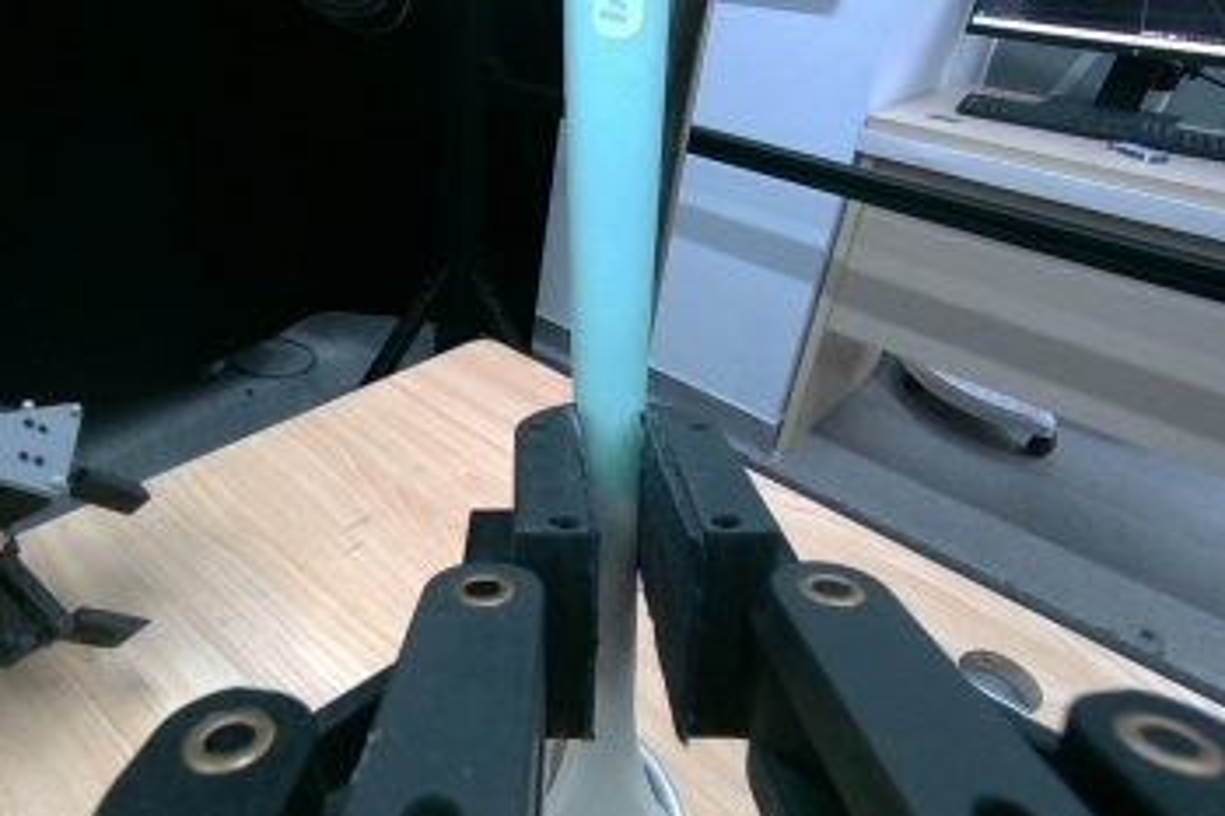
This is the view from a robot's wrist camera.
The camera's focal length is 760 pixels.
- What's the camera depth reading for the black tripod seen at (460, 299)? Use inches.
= 70.0
